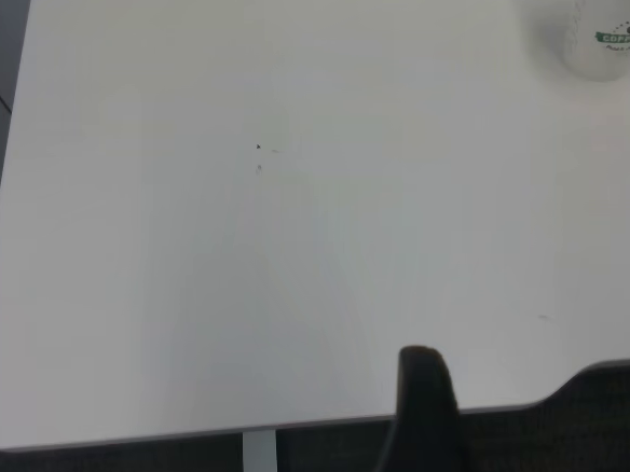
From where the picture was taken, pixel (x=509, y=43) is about six hundred twenty-six millimetres away.
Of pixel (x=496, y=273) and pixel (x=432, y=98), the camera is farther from pixel (x=432, y=98).
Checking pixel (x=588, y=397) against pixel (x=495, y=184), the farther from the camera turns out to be pixel (x=588, y=397).
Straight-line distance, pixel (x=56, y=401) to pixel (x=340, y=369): two hundred thirteen millimetres.
